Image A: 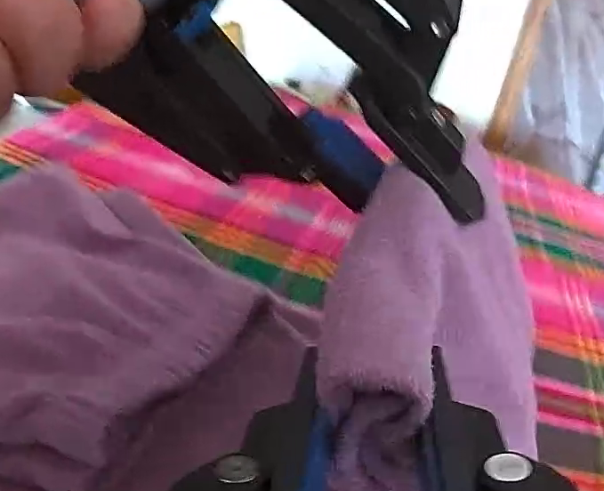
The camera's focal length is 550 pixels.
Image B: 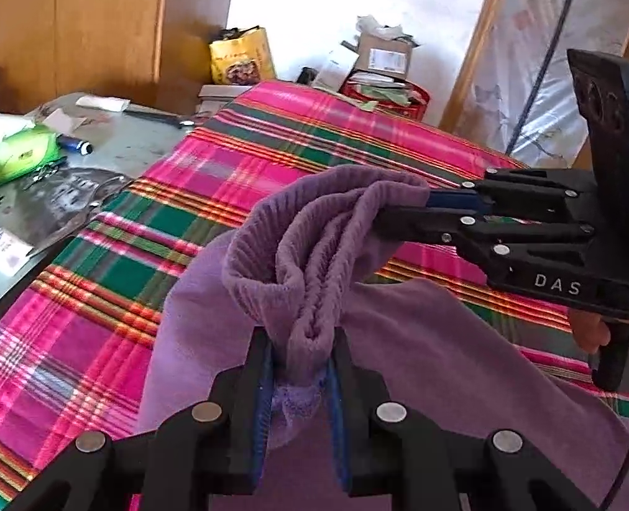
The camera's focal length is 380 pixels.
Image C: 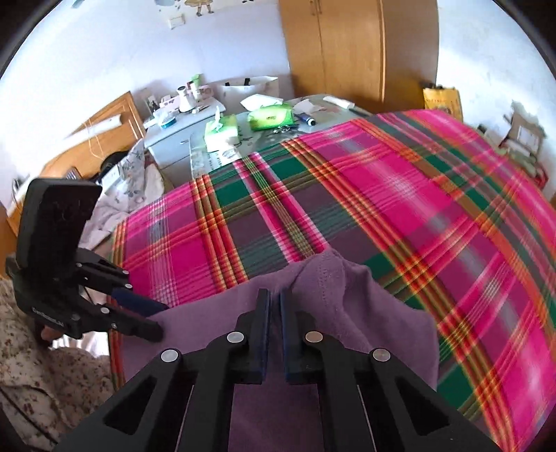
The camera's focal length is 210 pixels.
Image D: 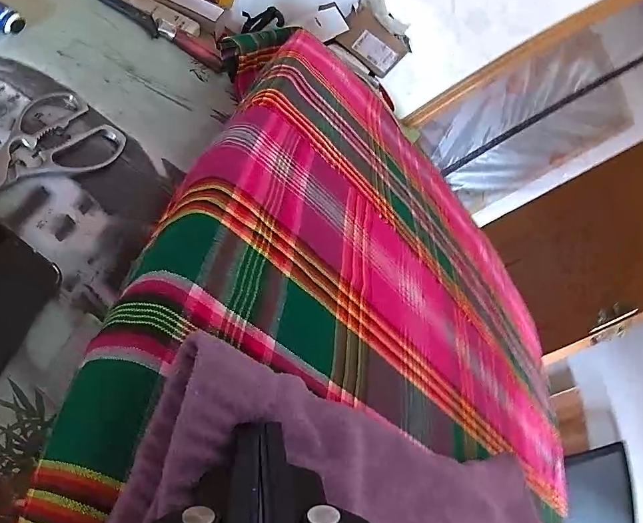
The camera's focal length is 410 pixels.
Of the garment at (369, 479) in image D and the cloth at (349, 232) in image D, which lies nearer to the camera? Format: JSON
{"estimate": "garment"}
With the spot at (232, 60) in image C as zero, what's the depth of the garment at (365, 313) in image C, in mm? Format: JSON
{"estimate_mm": -888}
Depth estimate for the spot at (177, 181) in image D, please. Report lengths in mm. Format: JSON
{"estimate_mm": 344}
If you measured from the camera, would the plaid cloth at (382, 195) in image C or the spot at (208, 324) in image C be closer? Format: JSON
{"estimate": "spot at (208, 324) in image C"}
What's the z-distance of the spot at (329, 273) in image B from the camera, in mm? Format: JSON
{"estimate_mm": 136}
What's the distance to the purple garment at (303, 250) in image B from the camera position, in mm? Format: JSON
{"estimate_mm": 143}
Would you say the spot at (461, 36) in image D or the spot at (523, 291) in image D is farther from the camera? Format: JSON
{"estimate": "spot at (523, 291) in image D"}
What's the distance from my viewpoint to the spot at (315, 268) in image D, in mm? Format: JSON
{"estimate_mm": 218}
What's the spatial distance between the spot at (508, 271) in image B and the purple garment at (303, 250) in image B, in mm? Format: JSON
{"estimate_mm": 85}
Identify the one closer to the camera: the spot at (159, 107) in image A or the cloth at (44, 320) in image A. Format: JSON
{"estimate": "spot at (159, 107) in image A"}
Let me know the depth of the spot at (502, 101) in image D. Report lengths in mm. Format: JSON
{"estimate_mm": 1582}
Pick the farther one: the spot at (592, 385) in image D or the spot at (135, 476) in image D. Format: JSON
{"estimate": "spot at (592, 385) in image D"}
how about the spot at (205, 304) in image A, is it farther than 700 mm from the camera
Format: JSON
{"estimate": false}
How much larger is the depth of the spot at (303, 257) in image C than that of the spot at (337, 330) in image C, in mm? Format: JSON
{"estimate_mm": 76}
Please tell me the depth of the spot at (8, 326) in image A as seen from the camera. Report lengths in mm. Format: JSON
{"estimate_mm": 231}
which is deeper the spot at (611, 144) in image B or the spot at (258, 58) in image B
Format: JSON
{"estimate": "spot at (258, 58) in image B"}
